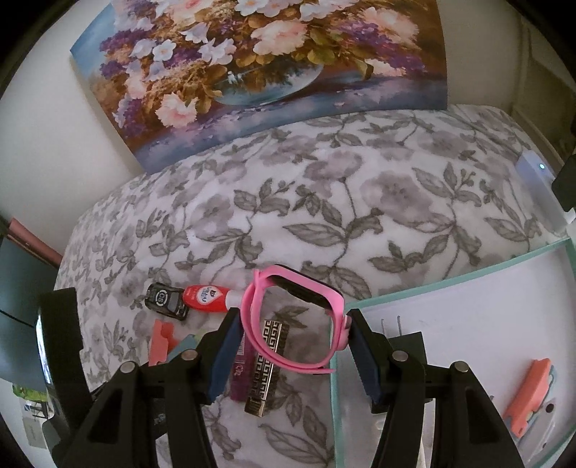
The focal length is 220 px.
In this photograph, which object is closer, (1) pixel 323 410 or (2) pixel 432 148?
(1) pixel 323 410

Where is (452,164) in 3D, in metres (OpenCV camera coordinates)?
(0.189, -0.104, 0.194)

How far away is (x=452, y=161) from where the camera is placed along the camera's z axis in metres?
0.196

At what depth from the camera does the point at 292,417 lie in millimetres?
142

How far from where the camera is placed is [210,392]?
0.062 meters

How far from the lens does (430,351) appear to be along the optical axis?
0.132 metres

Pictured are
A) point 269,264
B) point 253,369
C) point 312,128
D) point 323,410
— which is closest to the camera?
point 323,410

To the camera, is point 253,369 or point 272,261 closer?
point 253,369

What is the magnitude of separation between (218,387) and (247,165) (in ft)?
0.904

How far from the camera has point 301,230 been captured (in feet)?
0.695

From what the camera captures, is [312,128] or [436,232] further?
[312,128]

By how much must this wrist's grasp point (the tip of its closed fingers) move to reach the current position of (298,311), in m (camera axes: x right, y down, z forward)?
(0.005, 0.012, 0.052)

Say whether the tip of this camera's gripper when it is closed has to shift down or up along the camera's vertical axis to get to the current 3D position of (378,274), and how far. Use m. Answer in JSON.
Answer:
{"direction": "up", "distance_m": 0.019}

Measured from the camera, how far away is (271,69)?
0.753 ft

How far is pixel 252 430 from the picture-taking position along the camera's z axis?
143 millimetres

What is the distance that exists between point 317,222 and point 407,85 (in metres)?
0.263

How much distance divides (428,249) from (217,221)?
8.91 inches

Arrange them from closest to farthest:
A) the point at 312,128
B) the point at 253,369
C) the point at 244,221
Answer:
the point at 253,369
the point at 244,221
the point at 312,128

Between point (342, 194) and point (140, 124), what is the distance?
1.254ft

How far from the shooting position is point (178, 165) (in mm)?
353

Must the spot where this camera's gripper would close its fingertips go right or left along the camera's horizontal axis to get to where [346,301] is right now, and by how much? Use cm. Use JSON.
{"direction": "right", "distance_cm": 4.3}

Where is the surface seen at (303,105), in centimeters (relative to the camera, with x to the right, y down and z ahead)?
(1.7, -22.1, 27.7)

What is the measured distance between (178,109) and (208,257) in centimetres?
26.6

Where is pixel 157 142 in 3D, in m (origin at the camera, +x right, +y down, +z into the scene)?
(-0.253, -0.210, 0.321)

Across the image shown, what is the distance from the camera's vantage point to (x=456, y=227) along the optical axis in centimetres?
16.7

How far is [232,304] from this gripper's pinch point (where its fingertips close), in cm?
7.6

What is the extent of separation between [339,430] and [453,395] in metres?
0.115
